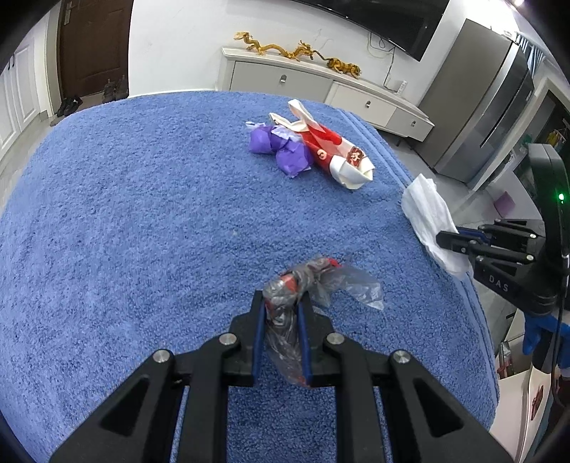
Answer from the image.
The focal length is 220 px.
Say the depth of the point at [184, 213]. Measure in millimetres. 154 millimetres or so.
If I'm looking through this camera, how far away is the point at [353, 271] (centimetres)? Estimated at 14.1 centimetres.
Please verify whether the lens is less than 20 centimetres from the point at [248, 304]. yes
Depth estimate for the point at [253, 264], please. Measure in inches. The point at [253, 264] sits about 5.8 inches away.
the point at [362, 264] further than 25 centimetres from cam no
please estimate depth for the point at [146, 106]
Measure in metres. I'd say 0.223 metres.
